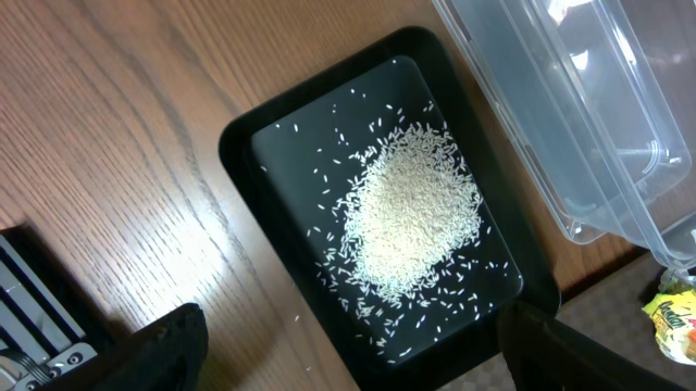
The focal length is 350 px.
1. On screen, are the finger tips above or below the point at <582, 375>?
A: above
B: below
A
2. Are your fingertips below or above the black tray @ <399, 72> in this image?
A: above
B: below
B
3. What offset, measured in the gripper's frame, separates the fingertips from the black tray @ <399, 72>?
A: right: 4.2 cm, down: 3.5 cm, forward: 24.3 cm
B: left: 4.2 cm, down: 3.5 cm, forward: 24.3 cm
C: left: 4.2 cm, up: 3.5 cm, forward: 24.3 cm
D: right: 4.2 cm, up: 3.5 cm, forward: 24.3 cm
D
